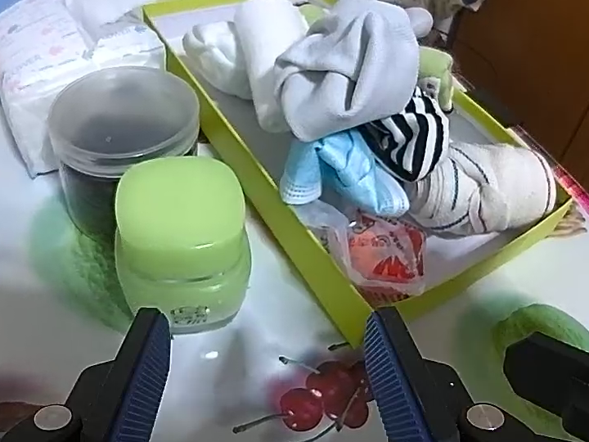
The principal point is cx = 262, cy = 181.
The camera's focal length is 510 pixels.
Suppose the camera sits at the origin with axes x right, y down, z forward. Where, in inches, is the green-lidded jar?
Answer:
(-1.1, 0.7, 6.6)
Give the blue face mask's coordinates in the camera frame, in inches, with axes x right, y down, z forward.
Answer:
(1.4, -0.2, 8.2)
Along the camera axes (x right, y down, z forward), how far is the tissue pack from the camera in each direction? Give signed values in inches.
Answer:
(-3.9, -2.9, 9.3)
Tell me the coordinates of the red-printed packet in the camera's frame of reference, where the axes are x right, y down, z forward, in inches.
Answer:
(1.8, 1.0, 7.9)
